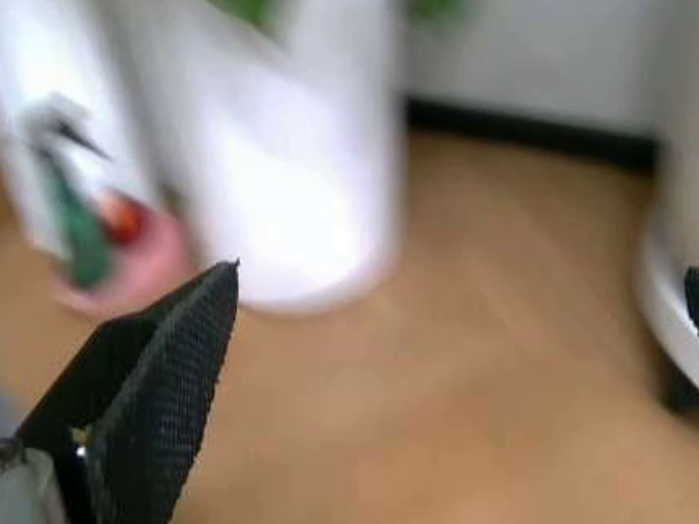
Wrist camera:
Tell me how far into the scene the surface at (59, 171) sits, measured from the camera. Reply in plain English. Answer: Looks like 83.3 centimetres.
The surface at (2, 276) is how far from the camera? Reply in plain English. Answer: I'd say 98.8 centimetres.
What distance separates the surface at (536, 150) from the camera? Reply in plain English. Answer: 103.1 centimetres.
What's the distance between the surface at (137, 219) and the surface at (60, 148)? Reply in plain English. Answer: My estimate is 15.3 centimetres.
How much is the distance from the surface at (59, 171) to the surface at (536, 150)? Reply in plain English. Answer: Around 84.4 centimetres, point to point.
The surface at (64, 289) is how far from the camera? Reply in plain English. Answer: Around 89.8 centimetres.
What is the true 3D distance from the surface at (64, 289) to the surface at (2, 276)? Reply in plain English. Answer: About 17.6 centimetres apart.
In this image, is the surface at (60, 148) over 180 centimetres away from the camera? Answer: Nope
